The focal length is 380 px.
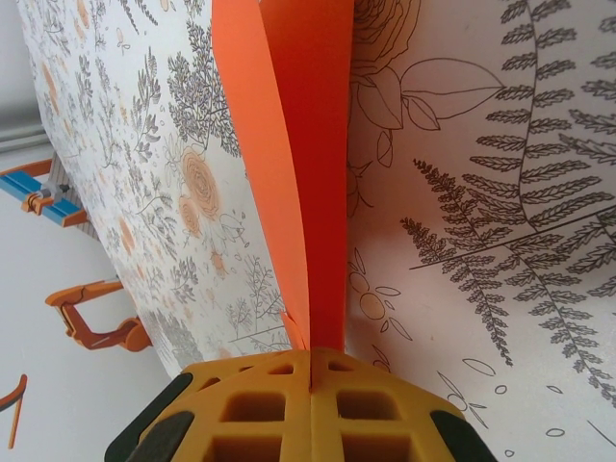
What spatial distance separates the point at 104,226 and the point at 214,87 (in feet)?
1.478

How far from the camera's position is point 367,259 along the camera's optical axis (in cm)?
13.2

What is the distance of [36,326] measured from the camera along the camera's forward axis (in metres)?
0.611

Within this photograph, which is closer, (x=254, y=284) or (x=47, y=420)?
(x=254, y=284)

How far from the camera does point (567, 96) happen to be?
0.071m

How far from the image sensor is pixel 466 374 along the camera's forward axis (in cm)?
11.7

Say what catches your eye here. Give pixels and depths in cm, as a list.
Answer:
- sheet (308,144): 8.3 cm

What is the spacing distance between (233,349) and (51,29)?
333 mm

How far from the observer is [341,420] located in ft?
0.202

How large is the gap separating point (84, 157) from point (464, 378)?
491 millimetres

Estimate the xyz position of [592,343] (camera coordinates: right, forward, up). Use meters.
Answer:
(0.064, 0.084, -0.025)

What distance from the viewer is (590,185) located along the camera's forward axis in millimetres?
73

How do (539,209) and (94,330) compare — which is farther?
(94,330)

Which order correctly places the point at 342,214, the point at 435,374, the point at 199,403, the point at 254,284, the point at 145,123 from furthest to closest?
the point at 145,123 → the point at 254,284 → the point at 435,374 → the point at 342,214 → the point at 199,403

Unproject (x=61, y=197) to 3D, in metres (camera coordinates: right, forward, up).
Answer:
(-0.452, 0.685, 0.059)

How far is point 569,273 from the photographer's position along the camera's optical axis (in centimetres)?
8.3

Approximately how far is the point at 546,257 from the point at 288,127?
2.55 inches

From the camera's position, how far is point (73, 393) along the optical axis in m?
0.609
